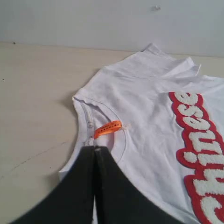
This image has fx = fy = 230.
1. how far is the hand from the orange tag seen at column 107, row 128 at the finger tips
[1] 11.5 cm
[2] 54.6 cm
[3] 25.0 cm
[3] 25.0 cm
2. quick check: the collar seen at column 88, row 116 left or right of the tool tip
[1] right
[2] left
[2] left
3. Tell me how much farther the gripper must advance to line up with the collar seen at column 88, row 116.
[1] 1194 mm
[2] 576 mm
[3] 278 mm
[3] 278 mm
